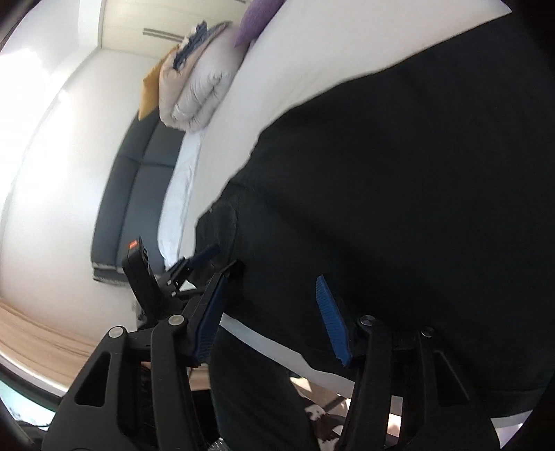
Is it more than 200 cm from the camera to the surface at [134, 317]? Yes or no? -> No.
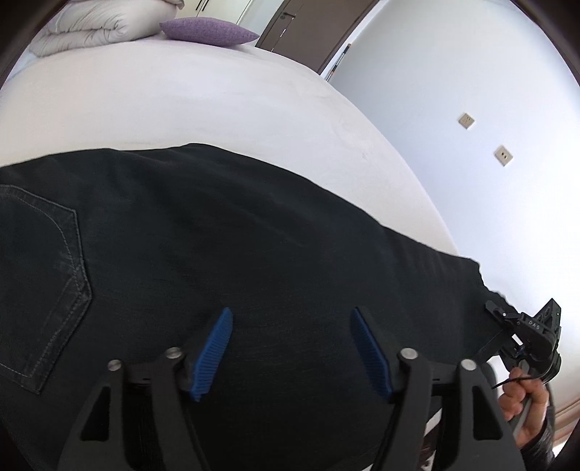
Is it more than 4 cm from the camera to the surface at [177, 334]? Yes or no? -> Yes.
